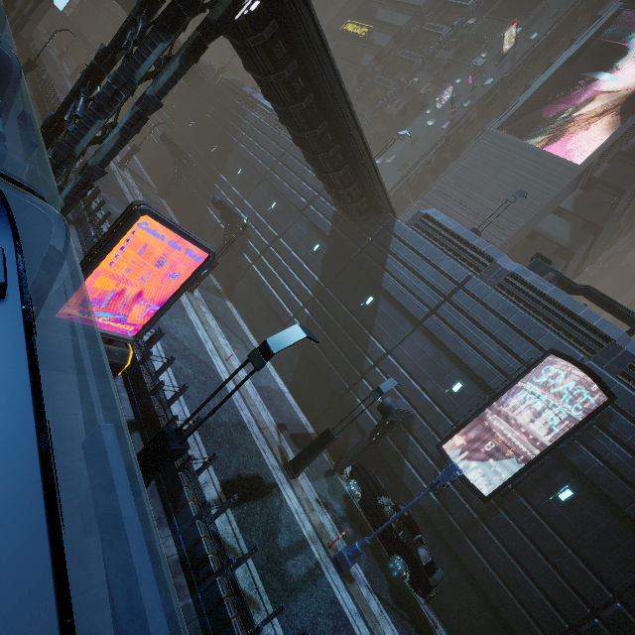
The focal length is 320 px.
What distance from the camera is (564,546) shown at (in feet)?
39.3

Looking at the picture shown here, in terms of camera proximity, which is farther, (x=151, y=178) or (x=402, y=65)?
(x=402, y=65)

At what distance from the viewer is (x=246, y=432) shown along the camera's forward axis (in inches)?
498

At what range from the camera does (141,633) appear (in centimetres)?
193

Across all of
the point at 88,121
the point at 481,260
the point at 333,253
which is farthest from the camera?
the point at 333,253

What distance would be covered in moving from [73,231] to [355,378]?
1513 centimetres

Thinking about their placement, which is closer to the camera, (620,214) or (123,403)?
(123,403)

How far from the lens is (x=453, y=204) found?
29891 mm

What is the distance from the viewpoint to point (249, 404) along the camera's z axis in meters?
14.4

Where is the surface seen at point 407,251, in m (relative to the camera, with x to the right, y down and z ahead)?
(5.20, -3.82, 18.39)

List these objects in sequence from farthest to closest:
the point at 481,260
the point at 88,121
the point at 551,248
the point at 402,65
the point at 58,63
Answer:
the point at 58,63 → the point at 402,65 → the point at 551,248 → the point at 481,260 → the point at 88,121

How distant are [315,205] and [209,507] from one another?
19842mm

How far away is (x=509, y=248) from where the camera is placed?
29.1 meters

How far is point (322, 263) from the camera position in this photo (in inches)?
829

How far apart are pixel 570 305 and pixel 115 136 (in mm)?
19596

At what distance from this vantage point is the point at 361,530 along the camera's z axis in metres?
13.7

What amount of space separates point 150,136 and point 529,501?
4704cm

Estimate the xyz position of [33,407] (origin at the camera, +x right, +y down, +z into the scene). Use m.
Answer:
(-1.43, 0.45, 1.60)

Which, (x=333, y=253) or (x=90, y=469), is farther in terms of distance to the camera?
(x=333, y=253)

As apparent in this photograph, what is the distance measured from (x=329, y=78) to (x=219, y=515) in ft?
50.9

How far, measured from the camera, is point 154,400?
8.98 metres

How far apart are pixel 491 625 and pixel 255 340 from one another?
1763cm

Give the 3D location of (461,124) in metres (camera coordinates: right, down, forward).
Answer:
(15.91, -21.27, 35.00)
